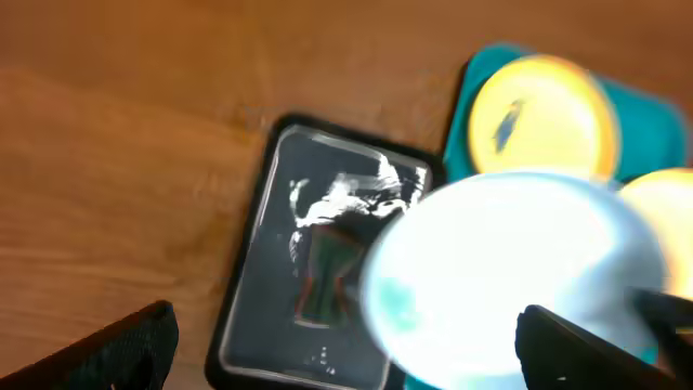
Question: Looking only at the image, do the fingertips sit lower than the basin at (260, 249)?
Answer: yes

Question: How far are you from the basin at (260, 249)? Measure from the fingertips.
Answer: 27.7 centimeters

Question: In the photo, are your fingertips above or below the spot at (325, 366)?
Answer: above

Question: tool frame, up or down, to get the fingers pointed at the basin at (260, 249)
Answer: down

